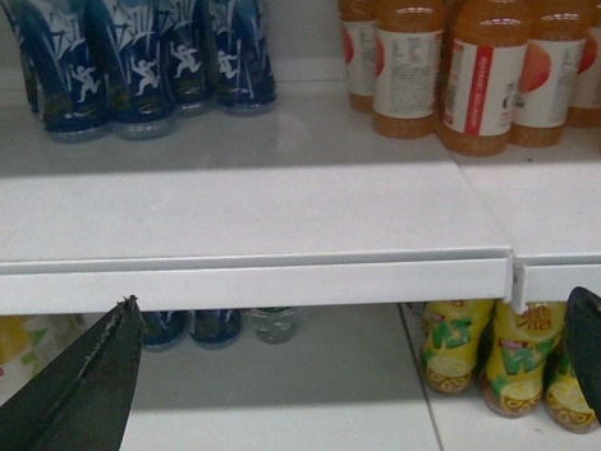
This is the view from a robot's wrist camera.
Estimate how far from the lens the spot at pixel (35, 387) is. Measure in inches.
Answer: About 2.9in.
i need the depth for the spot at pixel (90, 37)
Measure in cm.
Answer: The camera is 49.0cm from the spot at pixel (90, 37).
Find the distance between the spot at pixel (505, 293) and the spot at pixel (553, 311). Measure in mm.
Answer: About 182mm, straight-line.
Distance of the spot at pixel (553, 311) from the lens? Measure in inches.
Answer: Its depth is about 19.5in.
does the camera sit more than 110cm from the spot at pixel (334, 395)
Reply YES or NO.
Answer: NO.
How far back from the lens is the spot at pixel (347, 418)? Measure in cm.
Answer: I'd say 59.3cm.
